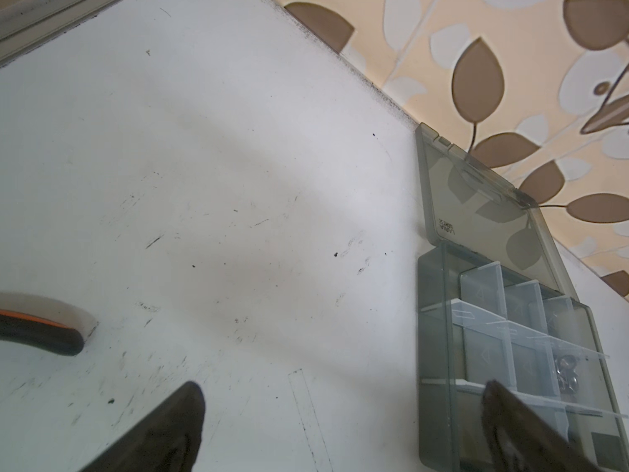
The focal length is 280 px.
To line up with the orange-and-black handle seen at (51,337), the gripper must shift left.
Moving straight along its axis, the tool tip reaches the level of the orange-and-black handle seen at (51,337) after 5.2 cm.
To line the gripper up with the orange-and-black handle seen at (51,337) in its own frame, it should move 16.1 cm left and 2.7 cm down.
